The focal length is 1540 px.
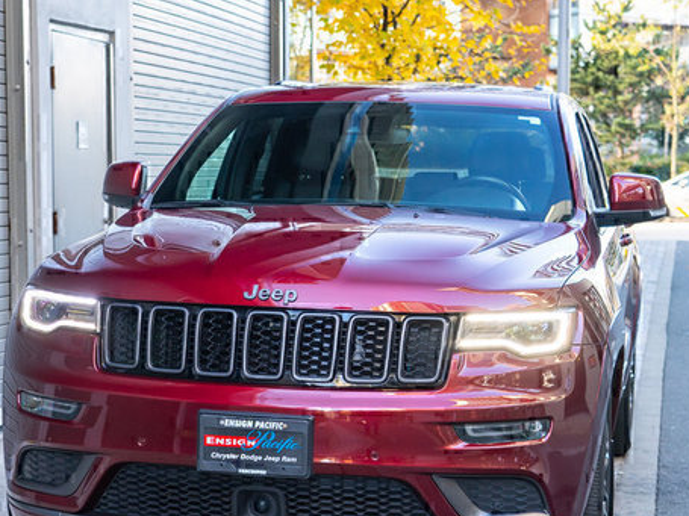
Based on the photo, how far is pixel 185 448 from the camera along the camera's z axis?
477 centimetres

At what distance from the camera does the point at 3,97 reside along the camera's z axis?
30.9ft

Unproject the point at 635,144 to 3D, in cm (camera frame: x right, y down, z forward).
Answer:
(1033, -403, 5520)

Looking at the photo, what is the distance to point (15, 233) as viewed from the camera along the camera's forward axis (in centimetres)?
942

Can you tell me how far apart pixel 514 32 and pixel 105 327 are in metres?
13.2

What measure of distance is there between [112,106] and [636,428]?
15.1 ft

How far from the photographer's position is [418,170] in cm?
609

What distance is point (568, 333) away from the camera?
487 cm

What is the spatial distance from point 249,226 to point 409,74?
11145mm

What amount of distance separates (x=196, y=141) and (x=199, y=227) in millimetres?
1097

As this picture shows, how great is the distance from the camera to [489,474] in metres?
4.75

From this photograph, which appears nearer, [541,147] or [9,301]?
[541,147]

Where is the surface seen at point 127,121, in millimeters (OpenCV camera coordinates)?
(-1630, -1025, 11640)

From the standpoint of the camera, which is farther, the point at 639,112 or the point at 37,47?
the point at 639,112

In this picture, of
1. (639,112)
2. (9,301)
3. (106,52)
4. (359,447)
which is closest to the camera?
(359,447)

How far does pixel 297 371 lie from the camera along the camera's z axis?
4772 millimetres

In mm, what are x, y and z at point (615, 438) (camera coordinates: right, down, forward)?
(1408, 936, 7995)

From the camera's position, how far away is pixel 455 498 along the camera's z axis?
15.6 feet

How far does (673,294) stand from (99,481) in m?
13.4

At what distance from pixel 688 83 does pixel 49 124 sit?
4406 centimetres

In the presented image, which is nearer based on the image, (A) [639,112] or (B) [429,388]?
(B) [429,388]

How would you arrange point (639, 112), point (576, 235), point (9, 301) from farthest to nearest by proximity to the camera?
point (639, 112) > point (9, 301) > point (576, 235)

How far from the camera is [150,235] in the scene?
17.8ft
